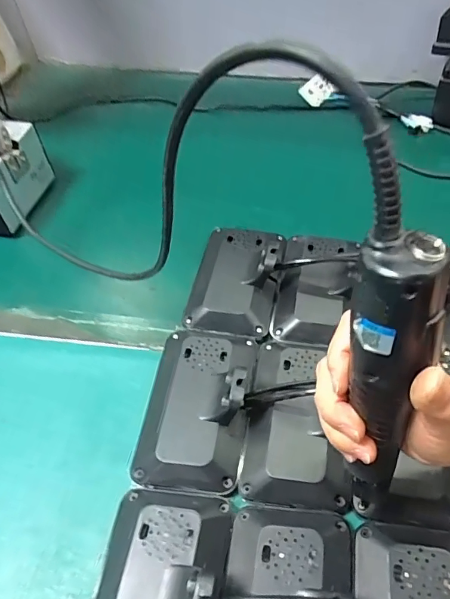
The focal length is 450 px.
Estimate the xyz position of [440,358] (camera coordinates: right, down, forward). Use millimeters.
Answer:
(216, 60, 432)

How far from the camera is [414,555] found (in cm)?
29.3

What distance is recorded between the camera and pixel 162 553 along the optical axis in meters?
0.31

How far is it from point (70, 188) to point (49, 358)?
29.9 centimetres

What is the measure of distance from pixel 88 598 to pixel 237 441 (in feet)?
0.53

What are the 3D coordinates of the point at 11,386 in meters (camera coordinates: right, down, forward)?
(-0.204, 0.087, 0.445)

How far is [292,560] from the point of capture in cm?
30.0

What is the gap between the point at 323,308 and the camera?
1.533ft

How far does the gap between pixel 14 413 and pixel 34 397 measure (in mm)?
22

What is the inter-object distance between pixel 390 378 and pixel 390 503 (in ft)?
0.59

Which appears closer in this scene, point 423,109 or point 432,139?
point 432,139

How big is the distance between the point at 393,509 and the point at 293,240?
0.33 meters

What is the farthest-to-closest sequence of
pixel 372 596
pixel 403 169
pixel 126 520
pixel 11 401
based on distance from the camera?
pixel 403 169
pixel 11 401
pixel 126 520
pixel 372 596

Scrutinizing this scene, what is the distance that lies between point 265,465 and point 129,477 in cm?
11.6

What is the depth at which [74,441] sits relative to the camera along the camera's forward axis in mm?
405

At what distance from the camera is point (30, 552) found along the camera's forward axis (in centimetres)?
34.6

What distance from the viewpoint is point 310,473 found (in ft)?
1.13

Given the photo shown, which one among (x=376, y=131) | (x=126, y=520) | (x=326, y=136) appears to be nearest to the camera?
(x=376, y=131)

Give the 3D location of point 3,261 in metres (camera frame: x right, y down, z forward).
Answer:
(-0.269, -0.041, 0.589)

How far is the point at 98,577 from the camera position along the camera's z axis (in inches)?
12.89

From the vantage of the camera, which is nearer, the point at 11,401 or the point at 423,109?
the point at 11,401

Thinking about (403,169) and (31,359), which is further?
(403,169)

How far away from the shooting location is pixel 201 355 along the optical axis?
1.409 feet
